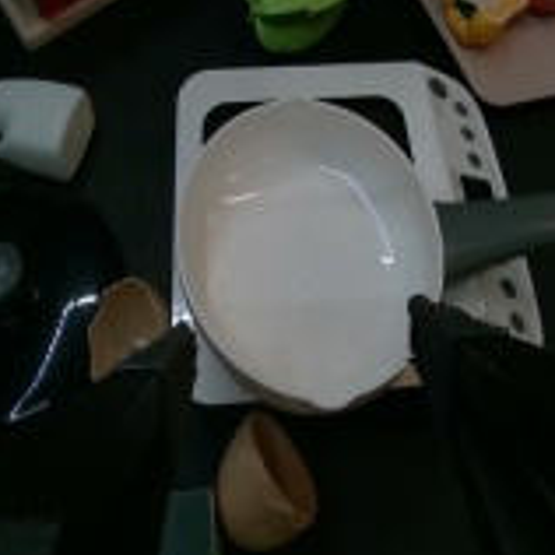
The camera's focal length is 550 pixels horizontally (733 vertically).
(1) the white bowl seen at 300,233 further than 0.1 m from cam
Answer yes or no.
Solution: yes
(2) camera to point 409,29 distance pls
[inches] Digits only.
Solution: 17.1
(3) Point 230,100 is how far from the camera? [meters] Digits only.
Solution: 0.363
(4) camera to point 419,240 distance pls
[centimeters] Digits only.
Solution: 28.3
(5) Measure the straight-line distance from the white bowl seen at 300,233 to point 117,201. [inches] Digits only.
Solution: 5.3
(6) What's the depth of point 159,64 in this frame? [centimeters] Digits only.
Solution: 41.3
